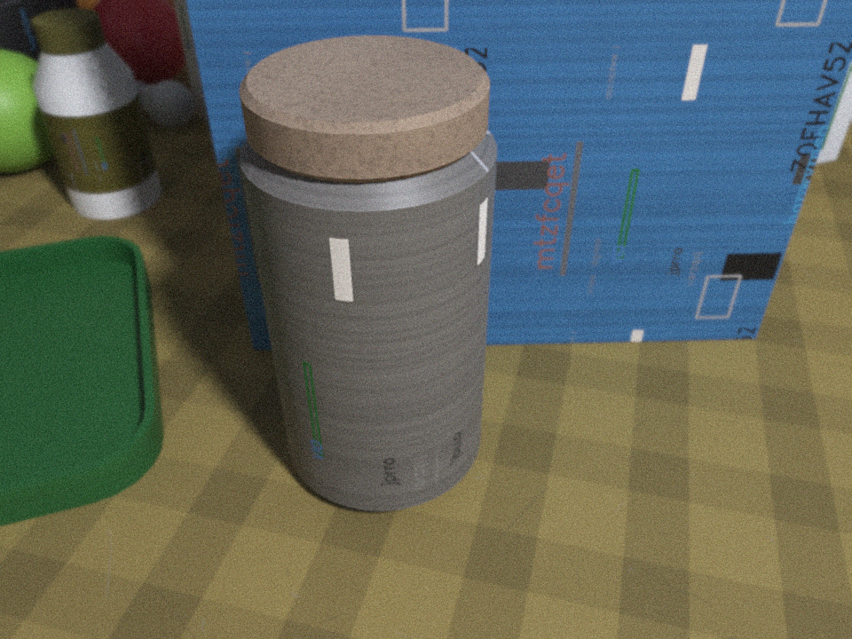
Of the spot at 169,368 and the spot at 359,205, the one sitting further away is the spot at 169,368.
Comparing the ball at 144,37 with the bottle at 93,117, the object at greater depth is the ball.
Going straight from the bottle at 93,117 to the ball at 144,37 covers 16.0 centimetres.
The spot at 419,459 is more remote from the camera than the spot at 477,209 by 4.0 centimetres.
Measured from the camera, the farther of the bulb at 167,102 and the spot at 819,47 is the bulb at 167,102.
From where the picture was taken, the jar at 374,258 is about 18.6 centimetres away.
A straight line from the bulb at 167,102 to the jar at 374,258 would be 34.6 centimetres long.
From the camera's viewpoint, the closer of the spot at 230,146 and the spot at 344,147 is the spot at 344,147.
